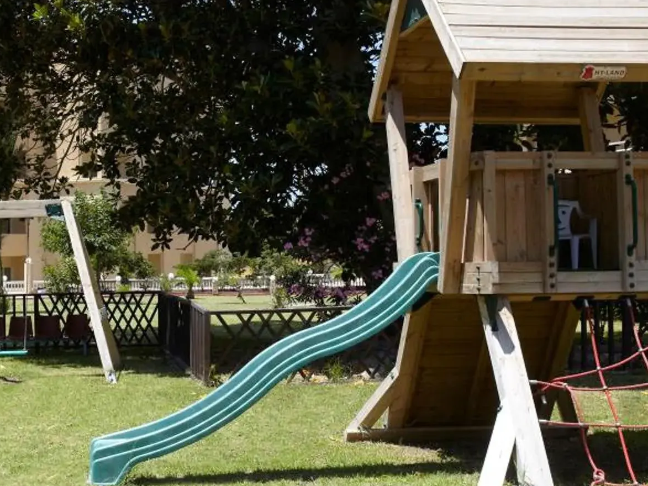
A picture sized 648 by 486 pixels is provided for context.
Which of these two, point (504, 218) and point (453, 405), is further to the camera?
point (453, 405)

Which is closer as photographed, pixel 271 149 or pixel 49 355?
pixel 271 149

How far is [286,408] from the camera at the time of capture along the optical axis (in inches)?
668

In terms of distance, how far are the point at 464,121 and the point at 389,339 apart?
11622 millimetres

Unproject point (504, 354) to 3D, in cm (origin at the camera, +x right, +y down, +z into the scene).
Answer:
(153, 96, 1116)

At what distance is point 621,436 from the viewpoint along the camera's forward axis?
10514mm

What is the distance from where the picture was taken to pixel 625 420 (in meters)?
15.8

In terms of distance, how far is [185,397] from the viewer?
17946 mm

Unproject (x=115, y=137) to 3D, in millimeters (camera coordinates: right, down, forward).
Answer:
(-3619, -1833, 21660)

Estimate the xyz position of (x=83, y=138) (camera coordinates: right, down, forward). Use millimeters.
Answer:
(-5356, -2329, 27714)

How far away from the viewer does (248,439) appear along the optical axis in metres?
14.3

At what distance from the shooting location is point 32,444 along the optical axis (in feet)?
45.5

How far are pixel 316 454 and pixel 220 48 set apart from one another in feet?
28.7

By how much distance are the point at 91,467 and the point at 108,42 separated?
979cm

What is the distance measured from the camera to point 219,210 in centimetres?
2127

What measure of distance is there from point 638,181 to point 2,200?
49.1ft

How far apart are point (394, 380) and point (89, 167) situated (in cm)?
1211

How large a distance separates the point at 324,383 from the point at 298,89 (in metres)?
4.64

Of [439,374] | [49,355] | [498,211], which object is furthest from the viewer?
[49,355]

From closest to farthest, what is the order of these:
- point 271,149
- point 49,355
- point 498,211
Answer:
point 498,211 → point 271,149 → point 49,355

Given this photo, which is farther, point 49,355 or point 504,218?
point 49,355

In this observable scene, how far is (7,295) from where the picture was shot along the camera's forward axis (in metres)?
26.6

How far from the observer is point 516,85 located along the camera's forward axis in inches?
540
